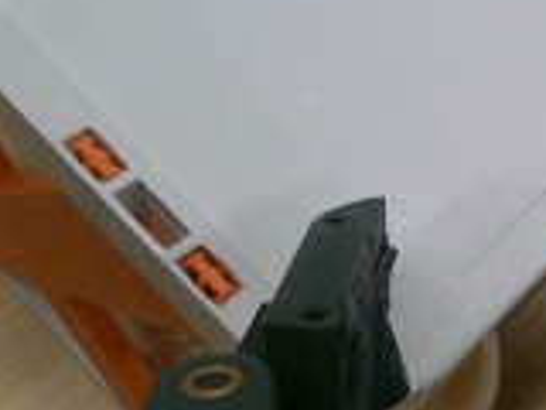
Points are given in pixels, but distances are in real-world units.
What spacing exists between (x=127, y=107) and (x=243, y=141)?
19 millimetres

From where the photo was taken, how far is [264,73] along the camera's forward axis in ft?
0.45

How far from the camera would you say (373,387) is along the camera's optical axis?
8.6 centimetres

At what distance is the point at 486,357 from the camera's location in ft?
0.74

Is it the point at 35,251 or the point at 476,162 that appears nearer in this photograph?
the point at 476,162

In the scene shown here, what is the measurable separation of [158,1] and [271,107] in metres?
0.03

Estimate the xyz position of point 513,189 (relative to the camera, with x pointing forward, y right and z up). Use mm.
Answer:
(130, 43, 3)

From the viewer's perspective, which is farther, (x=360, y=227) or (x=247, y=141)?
(x=247, y=141)

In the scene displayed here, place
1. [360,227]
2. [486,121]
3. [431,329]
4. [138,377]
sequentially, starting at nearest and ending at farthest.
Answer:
[360,227]
[431,329]
[486,121]
[138,377]

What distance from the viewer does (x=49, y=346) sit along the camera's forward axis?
0.935 ft

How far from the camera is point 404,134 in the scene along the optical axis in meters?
0.13

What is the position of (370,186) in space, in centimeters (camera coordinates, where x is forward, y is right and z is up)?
(12.8, 1.7, 0.3)

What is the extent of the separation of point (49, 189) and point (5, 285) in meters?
0.15

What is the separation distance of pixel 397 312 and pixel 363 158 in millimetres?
29

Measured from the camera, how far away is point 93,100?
5.16 inches

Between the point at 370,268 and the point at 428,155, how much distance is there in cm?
4.8

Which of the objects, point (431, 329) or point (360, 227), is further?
point (431, 329)

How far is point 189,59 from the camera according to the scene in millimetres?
137

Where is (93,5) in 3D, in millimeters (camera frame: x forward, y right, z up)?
(141, -30, 34)

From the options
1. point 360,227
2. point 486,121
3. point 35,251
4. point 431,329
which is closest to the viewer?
point 360,227

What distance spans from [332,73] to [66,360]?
18.4cm

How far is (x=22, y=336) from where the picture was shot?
287mm

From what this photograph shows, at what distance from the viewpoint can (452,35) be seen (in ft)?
0.48
